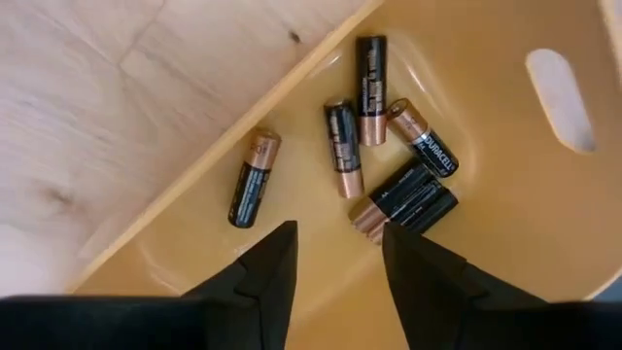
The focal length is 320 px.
Does the copper-ended battery seen at (262,152) fit in 1 inch of space side to side? Reply YES or NO. YES
I'd like to know the distance between the copper-ended battery seen at (262,152) and the dark battery seen at (370,44). 2.6 inches
Width of the dark battery seen at (370,44) please. 0.5 inches
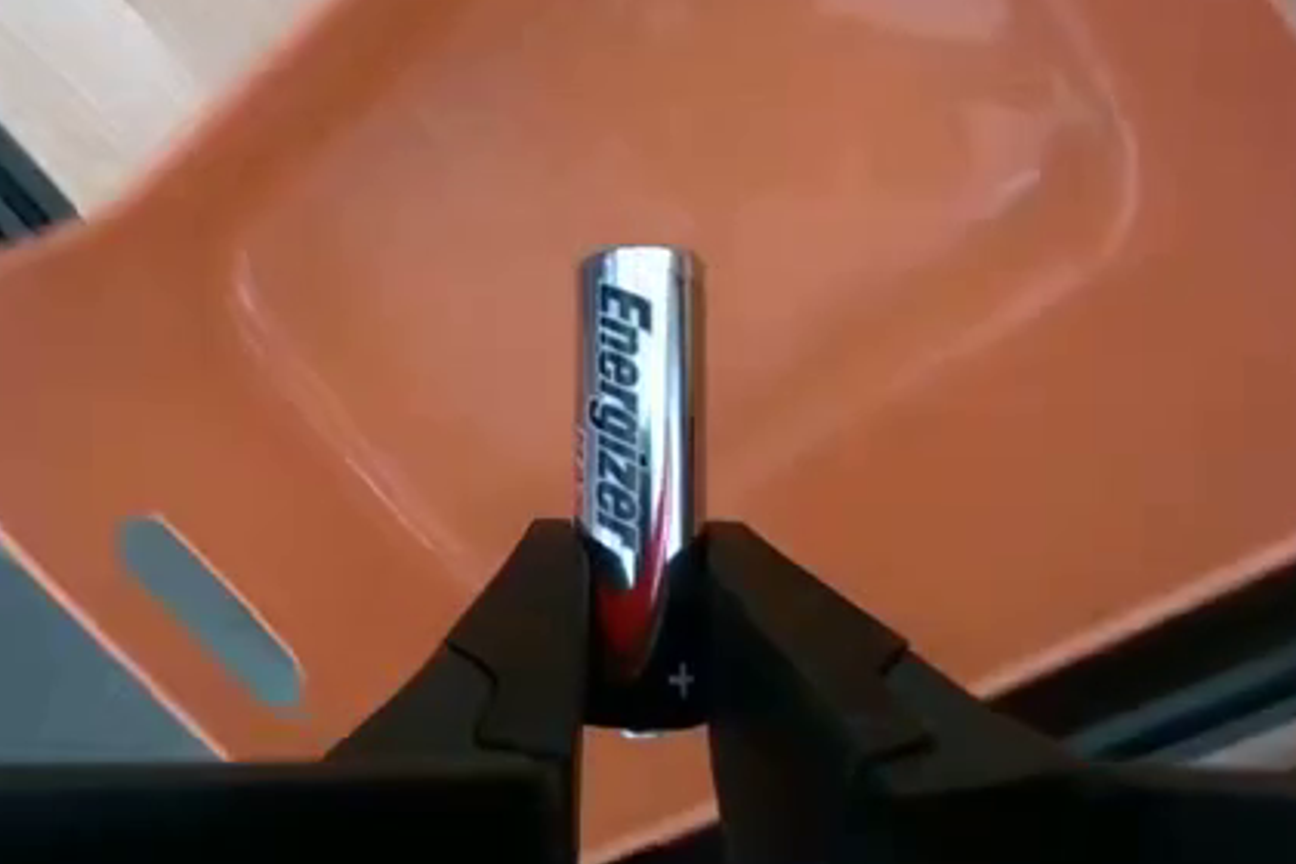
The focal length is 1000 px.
I'd like to know the distance between the silver Energizer battery seen at (640,516) and the orange tray seen at (893,60). 5.0 inches
Width of the silver Energizer battery please. 0.5 inches
